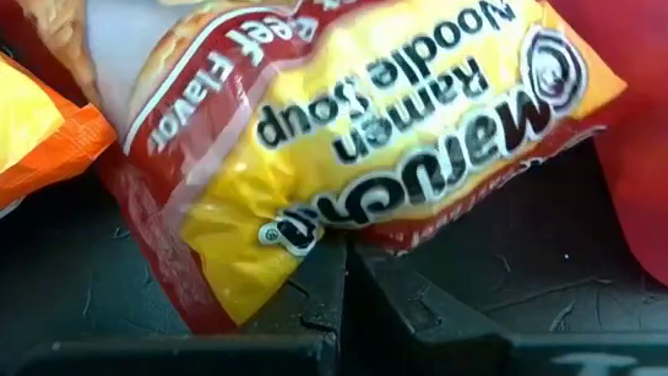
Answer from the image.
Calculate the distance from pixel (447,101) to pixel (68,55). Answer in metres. 0.094 m.
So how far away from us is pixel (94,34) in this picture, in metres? 0.097 m.
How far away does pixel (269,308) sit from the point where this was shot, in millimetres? 66 mm.
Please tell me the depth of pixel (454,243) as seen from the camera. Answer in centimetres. 12.3 cm.
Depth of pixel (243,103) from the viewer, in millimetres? 84 mm.
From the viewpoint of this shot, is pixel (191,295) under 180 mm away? Yep.
